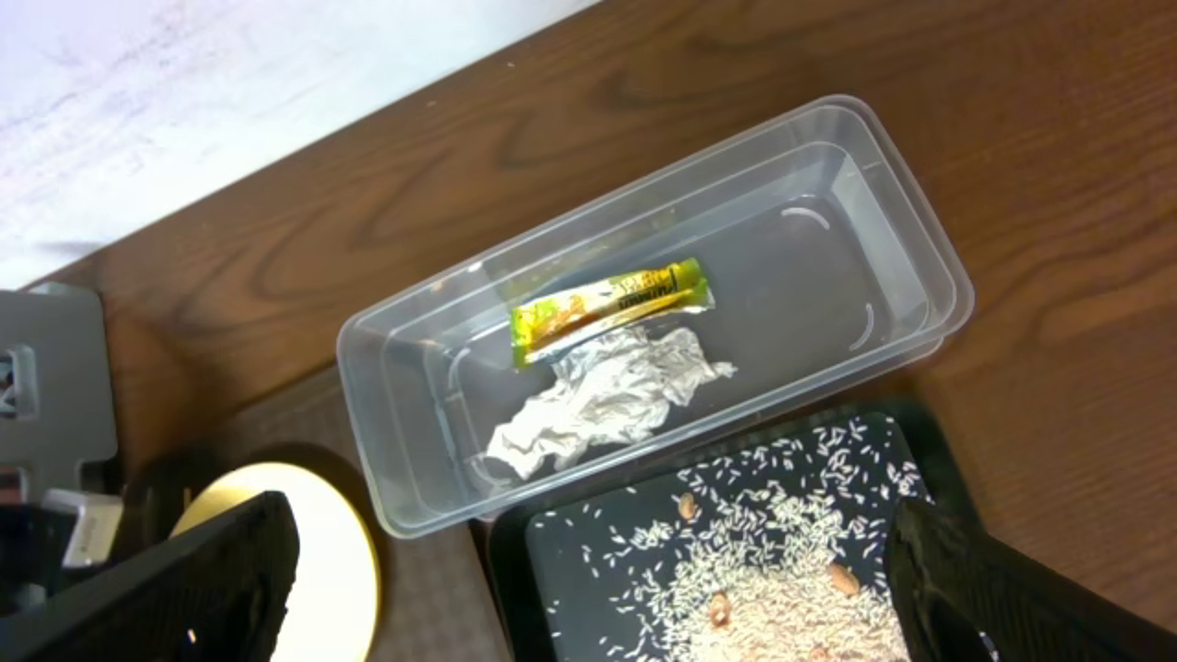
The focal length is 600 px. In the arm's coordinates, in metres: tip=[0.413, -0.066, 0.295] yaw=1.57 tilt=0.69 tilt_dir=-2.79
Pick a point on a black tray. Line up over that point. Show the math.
Black tray: at (922, 447)
Spot straight below the gripper: (716, 480)
Offset right in the picture ≈ 0.120 m
Offset up in the picture ≈ 0.019 m
Picture right, in the arm's axes = (cos(yaw), sin(yaw)) = (cos(1.57), sin(1.57)) = (0.001, 1.000)
Picture up, in the arm's axes = (-sin(yaw), cos(yaw)) = (-1.000, 0.001)
Move = offset right × picture right + offset up × picture up = 0.120 × (0.001, 1.000) + 0.019 × (-1.000, 0.001) = (-0.019, 0.120) m
Goal = tip + move = (0.413, -0.066) + (-0.019, 0.120) = (0.394, 0.054) m
Length of the move = √((-0.019)² + 0.120²) = 0.121 m
Already lined up (within 0.02 m)? 0.121 ≥ 0.02, so no
